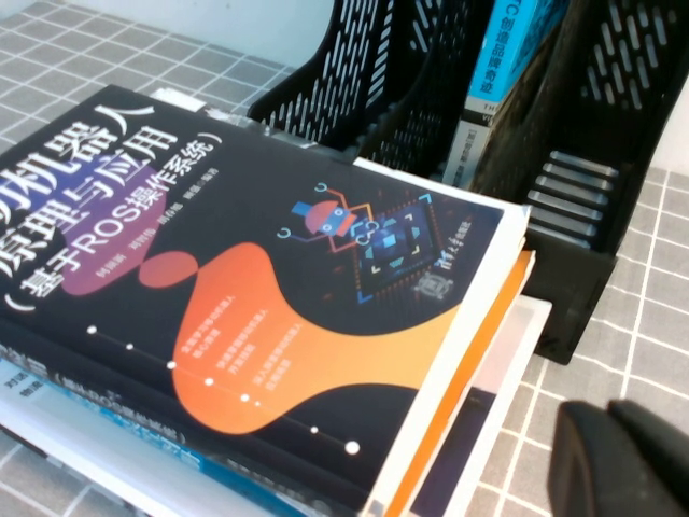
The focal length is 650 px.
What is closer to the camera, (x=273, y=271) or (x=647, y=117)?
(x=273, y=271)

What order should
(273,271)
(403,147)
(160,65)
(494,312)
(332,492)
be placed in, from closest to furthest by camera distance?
(332,492) < (273,271) < (494,312) < (403,147) < (160,65)

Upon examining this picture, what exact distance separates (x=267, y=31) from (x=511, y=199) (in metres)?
0.34

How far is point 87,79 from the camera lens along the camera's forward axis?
25.59 inches

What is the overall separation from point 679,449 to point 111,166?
30.0 centimetres

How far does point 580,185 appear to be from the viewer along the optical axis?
0.56 metres

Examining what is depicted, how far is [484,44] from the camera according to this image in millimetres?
383

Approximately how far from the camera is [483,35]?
553 mm

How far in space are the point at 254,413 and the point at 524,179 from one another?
365 mm

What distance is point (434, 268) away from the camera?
11.48 inches

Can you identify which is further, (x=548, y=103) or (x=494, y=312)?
(x=548, y=103)

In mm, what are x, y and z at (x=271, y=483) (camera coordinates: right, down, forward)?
(-24, 72, 225)

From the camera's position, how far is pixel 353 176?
0.34m

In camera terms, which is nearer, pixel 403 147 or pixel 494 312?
pixel 494 312

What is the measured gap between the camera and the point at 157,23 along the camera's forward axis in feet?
2.42

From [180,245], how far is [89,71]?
44.9 centimetres

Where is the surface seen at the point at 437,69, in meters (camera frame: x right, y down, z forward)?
(0.072, -0.154, 0.495)

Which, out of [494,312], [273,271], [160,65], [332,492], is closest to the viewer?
[332,492]

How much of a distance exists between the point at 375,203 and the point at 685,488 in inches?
9.67

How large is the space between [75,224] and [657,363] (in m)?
0.36

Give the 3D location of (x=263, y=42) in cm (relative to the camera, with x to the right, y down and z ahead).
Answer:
(-8.4, -24.5, 69.7)

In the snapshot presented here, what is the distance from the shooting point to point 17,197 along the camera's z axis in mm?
312

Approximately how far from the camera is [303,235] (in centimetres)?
30.3
